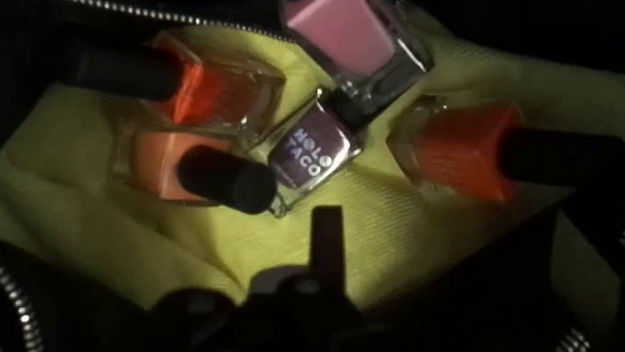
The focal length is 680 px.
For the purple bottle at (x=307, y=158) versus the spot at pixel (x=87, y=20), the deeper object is the purple bottle at (x=307, y=158).
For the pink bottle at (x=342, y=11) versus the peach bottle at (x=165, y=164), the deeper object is the peach bottle.
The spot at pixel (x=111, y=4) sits 19.2 cm from the camera.
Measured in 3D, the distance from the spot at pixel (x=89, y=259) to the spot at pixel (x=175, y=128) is 5.8 cm.
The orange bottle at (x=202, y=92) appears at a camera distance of 22.9 cm.
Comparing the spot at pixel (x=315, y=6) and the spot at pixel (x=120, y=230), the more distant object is the spot at pixel (x=120, y=230).
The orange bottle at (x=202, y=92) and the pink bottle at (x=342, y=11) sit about 5.7 cm from each other.
